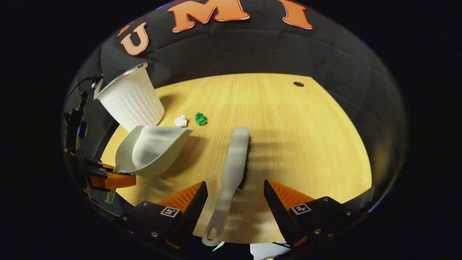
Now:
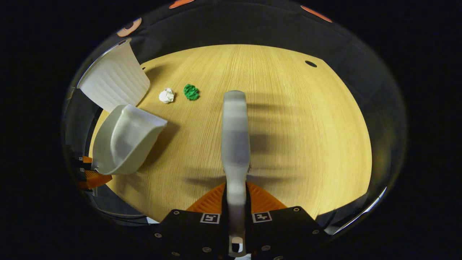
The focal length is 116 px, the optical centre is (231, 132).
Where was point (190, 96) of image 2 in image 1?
[200, 122]
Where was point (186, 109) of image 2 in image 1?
[197, 132]
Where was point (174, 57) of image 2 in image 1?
[182, 87]
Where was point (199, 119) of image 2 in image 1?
[208, 139]
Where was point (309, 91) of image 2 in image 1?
[296, 110]
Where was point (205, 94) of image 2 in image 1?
[211, 120]
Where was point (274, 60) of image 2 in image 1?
[266, 87]
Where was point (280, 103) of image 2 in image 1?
[270, 123]
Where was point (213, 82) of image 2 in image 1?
[217, 111]
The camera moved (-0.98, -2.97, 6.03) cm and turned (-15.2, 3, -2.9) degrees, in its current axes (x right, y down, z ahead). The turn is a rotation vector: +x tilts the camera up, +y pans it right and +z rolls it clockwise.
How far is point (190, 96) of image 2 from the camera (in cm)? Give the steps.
Match in image 1: (200, 122)
Lens distortion: too large to triangulate
Depth by eye ≈ 22.9 cm
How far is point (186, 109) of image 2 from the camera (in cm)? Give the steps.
Match in image 1: (197, 132)
Lens distortion: too large to triangulate
Depth by eye ≈ 22.9 cm
